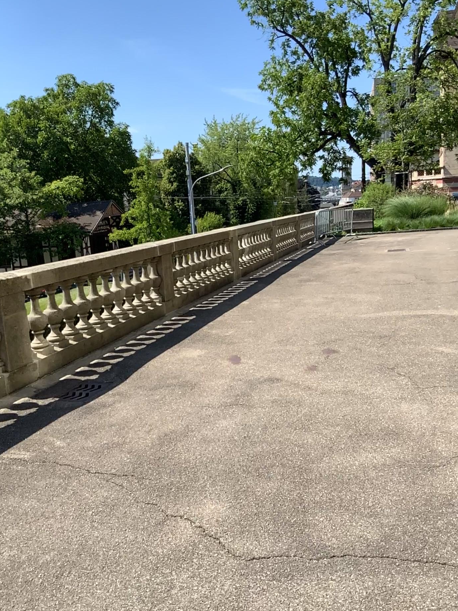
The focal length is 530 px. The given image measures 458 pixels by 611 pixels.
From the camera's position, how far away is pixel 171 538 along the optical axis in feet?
8.26

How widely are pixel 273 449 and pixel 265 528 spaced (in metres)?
0.80

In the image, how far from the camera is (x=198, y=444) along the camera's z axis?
3484 mm

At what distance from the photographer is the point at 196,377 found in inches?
195

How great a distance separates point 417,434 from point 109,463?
192 cm

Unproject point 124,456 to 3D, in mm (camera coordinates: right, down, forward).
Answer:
(-667, 963, 3386)

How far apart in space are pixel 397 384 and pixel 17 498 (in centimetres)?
276

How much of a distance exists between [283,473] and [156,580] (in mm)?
998

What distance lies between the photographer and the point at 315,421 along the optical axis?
11.9 feet

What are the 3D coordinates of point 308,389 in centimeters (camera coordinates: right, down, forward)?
(64, 67, 425)

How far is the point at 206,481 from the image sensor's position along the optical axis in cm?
300

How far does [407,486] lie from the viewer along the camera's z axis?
9.06 ft

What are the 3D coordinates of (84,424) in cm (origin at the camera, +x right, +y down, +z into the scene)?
(-109, 90, 402)

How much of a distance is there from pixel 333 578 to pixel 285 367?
276cm

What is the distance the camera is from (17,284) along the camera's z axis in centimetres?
494

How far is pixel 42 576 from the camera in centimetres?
234

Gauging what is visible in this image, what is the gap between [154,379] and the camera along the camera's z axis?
501 centimetres

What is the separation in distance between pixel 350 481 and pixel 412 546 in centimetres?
57
